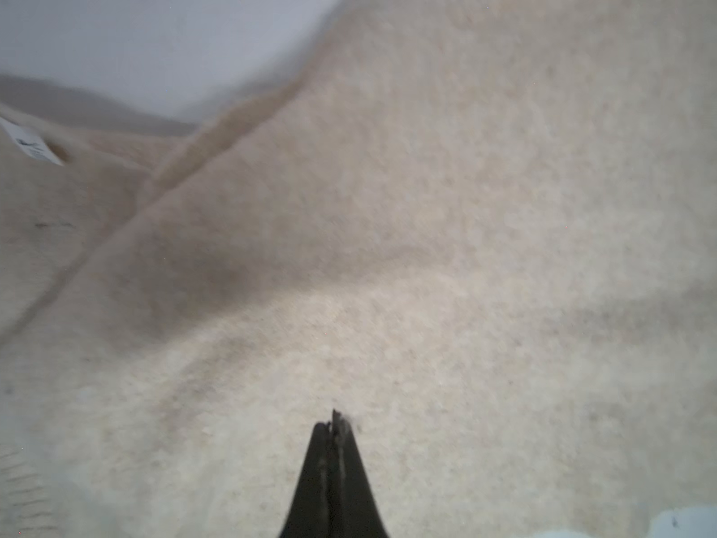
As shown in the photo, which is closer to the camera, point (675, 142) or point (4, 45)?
point (4, 45)

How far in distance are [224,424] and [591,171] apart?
0.776ft

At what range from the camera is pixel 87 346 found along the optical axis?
0.125 m

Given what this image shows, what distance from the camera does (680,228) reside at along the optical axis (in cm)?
19.8

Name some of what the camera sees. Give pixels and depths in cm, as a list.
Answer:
- scarf (460, 232): 17.0 cm

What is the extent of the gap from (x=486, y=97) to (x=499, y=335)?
0.406ft

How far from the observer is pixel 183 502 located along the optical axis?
0.449ft

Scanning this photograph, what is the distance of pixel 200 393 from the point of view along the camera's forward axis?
0.462ft

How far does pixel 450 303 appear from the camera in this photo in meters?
0.174

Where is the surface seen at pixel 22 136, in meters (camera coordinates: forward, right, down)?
(0.142, -0.180, -0.066)

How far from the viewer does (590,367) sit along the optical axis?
19.3cm

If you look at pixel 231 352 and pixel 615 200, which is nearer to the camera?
pixel 231 352

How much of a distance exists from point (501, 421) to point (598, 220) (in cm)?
12.3

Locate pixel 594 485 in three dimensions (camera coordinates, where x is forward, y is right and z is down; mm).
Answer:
(208, 148, 128)

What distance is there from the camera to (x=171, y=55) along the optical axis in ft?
0.489

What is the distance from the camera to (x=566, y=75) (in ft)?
0.581

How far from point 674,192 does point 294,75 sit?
22.8cm

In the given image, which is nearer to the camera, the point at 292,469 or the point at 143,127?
the point at 143,127
